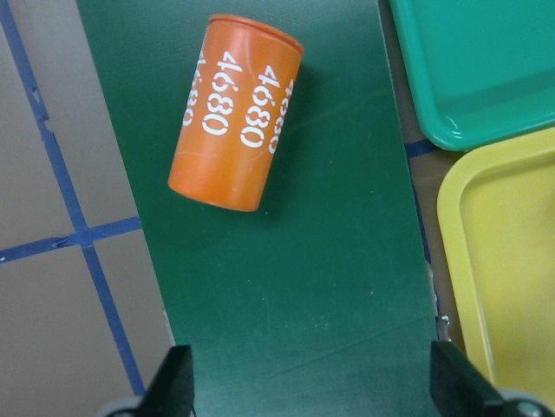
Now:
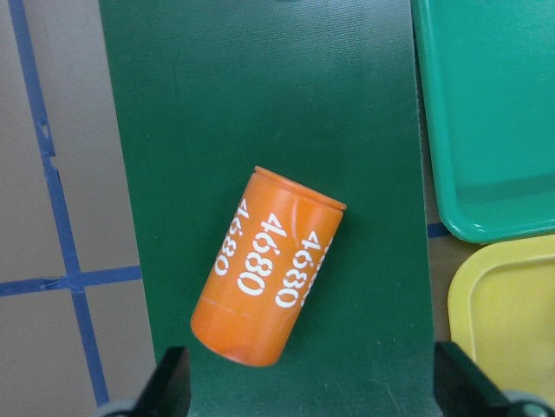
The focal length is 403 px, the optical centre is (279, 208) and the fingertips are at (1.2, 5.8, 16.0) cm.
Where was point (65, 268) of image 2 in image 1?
[72, 225]
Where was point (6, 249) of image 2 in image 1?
[16, 215]
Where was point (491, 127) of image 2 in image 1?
[464, 35]
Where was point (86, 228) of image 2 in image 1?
[86, 184]
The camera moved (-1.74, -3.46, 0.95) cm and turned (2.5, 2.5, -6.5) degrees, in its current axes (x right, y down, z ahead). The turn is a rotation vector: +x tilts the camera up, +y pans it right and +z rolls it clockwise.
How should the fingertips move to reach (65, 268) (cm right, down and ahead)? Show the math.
Same point in image 1: (72, 225)
Lens distortion: small
With the camera's turn undone = (72, 225) rotated by (-2.5, -2.5, 6.5) degrees = (47, 218)
Disparity in y = 218 - 268 = -50 px
Pixels from centre = 218 - 208 = 10 px
Depth = (focal length * move down - pixels from centre * move ahead) / disparity = (403 * (-3.46) - 10 * 0.95) / (-50) = (-1394.38 - 9.5) / (-50) = -1403.88 / (-50) = 28.1 cm
Right of the camera = (x - centre x) * depth / focal length = (65 - 279) * 28.1 / 403 = -14.9 cm
Down from the camera = (y - centre y) * depth / focal length = (268 - 208) * 28.1 / 403 = 4.2 cm
Offset = (right, down, depth) - fingertips = (-14.9, 4.2, 28.1) - (1.2, 5.8, 16.0) = (-16.1, -1.6, 12.1) cm
Between the fingers? no
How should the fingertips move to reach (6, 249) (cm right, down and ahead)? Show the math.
Same point in image 1: (16, 215)
Lens distortion: small
With the camera's turn undone = (16, 215) rotated by (-2.5, -2.5, 6.5) degrees = (-10, 201)
Disparity in y = 201 - 249 = -48 px
Pixels from centre = 201 - 208 = -7 px
Depth = (focal length * move down - pixels from centre * move ahead) / disparity = (403 * (-3.46) - (-7) * 0.95) / (-48) = (-1394.38 - (-6.65)) / (-48) = -1387.73 / (-48) = 28.9 cm
Right of the camera = (x - centre x) * depth / focal length = (6 - 279) * 28.9 / 403 = -19.6 cm
Down from the camera = (y - centre y) * depth / focal length = (249 - 208) * 28.9 / 403 = 2.9 cm
Offset = (right, down, depth) - fingertips = (-19.6, 2.9, 28.9) - (1.2, 5.8, 16.0) = (-20.8, -2.9, 12.9) cm
Between the fingers? no
